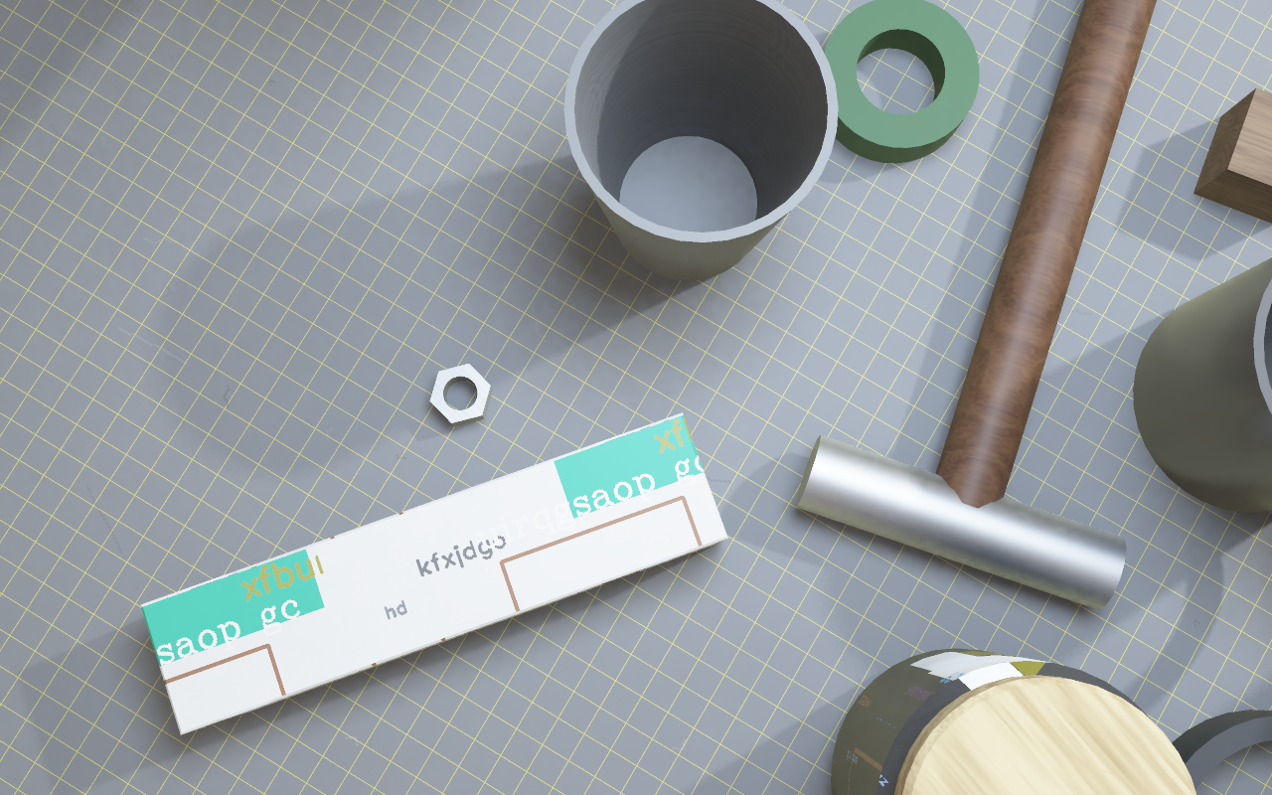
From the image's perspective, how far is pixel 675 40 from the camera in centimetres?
46.6

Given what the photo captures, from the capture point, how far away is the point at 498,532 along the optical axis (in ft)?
1.59

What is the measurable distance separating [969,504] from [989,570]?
2.6 centimetres

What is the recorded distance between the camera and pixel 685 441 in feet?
1.61

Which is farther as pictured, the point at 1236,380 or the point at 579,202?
the point at 579,202

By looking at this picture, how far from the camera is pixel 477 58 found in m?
0.55

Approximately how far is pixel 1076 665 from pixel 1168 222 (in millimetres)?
165

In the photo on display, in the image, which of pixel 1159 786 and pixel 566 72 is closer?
pixel 1159 786

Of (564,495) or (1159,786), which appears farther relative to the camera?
(564,495)

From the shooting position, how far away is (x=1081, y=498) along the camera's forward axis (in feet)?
1.73

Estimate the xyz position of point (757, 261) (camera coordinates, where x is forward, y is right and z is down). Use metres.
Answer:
(0.537, 0.045, -0.050)

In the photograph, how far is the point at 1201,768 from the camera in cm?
49.0

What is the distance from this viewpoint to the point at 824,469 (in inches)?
19.71

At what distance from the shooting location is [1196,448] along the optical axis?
48.7 centimetres

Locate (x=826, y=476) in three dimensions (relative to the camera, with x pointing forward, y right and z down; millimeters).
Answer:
(500, 65, 27)

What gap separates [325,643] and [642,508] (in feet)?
0.37

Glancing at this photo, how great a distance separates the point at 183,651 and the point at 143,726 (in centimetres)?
5.3
